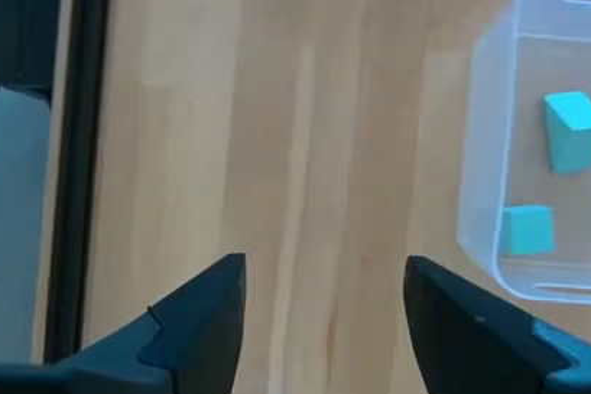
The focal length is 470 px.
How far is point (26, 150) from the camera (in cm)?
117.7
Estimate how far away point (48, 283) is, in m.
0.34
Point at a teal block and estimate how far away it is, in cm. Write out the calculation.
Pixel: (577, 123)
Edge pixels: (573, 92), (584, 169)
Span in pixels = √((584 − 573)² + (169 − 92)²) = 78 px
Physical span ≈ 5.8 cm
Distance = focal length × physical span / span in pixels = 470 × 5.8 / 78 = 34.9 cm
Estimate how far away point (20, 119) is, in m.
1.18
